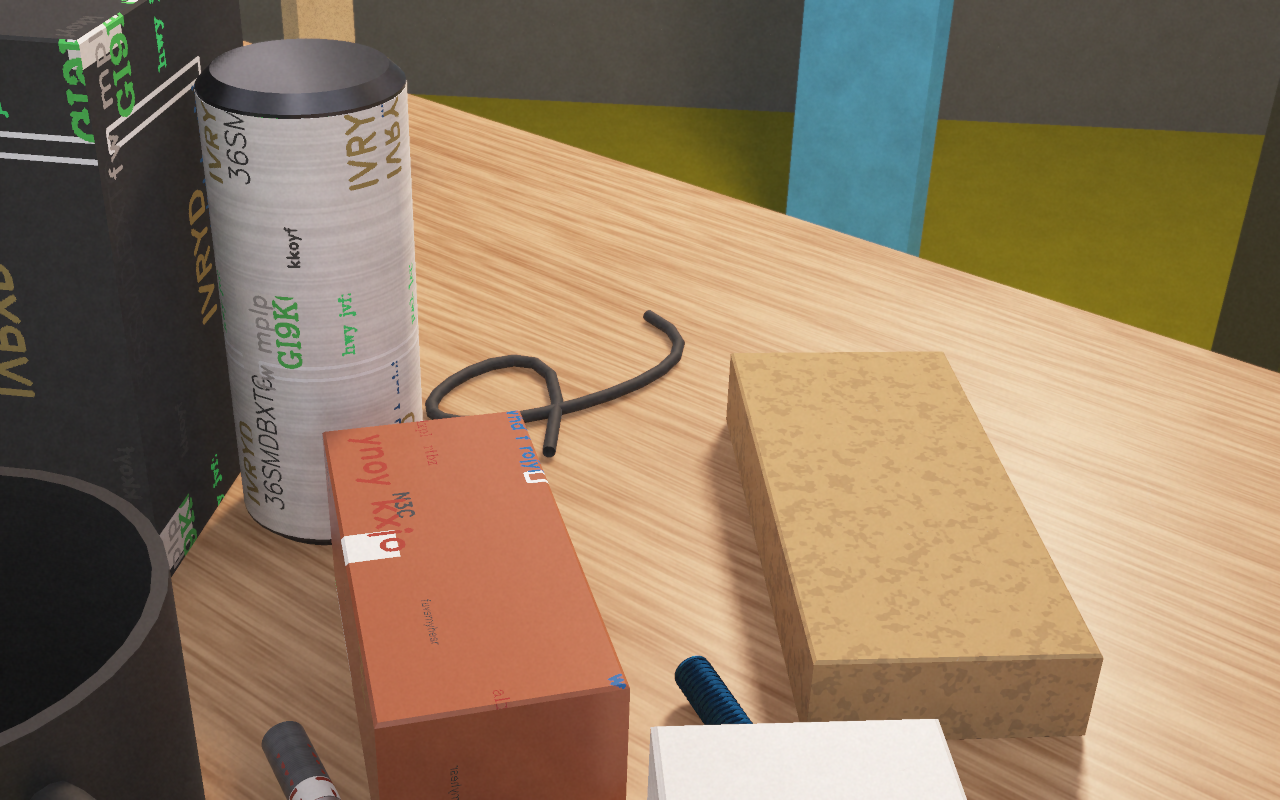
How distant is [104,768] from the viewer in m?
0.253

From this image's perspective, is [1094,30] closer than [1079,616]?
No

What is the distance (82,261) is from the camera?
36.2 centimetres

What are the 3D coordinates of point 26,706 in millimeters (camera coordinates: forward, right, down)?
(330, -135, 67)

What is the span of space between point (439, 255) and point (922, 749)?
36.7 centimetres

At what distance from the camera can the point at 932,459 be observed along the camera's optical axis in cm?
43.2

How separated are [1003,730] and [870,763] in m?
0.099

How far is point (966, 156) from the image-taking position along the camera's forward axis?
132.26 inches

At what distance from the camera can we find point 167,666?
0.883 feet

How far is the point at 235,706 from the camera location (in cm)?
37.1

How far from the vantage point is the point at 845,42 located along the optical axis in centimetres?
261.8

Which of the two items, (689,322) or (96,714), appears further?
(689,322)

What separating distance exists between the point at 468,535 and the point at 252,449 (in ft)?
0.314

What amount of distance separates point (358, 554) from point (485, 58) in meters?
3.329

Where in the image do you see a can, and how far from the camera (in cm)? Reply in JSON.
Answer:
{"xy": [310, 259], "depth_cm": 38.1}

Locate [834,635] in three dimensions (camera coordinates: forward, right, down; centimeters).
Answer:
(36.1, 4.7, 5.7)

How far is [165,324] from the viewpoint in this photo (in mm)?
395
